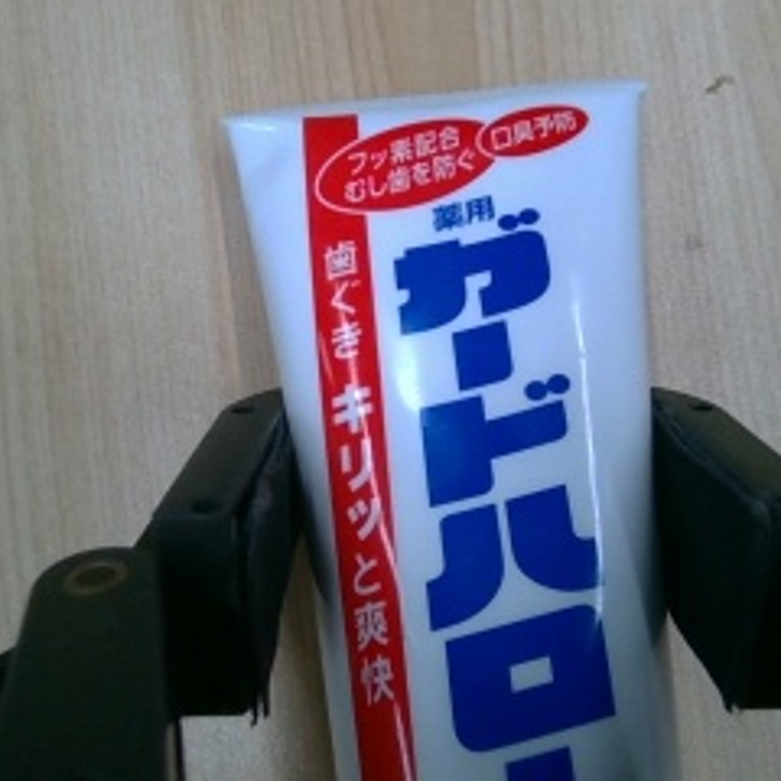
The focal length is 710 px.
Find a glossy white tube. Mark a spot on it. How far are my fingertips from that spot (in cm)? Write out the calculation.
Where the fingertips would meet: pixel (464, 431), depth ≈ 11.2 cm
Glossy white tube: pixel (486, 424), depth ≈ 7.7 cm
Forward = object depth − fingertip depth = 7.7 − 11.2 = -3.5 cm
Right of the fingertips ≈ 0.0 cm
Down from the fingertips ≈ -0.3 cm
Total distance = √(forward² + right² + down²) = √((-3.5)² + 0.0² + (-0.3)²) = 3.5 cm
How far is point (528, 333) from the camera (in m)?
0.08
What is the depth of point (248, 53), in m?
0.11
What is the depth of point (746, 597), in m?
0.07
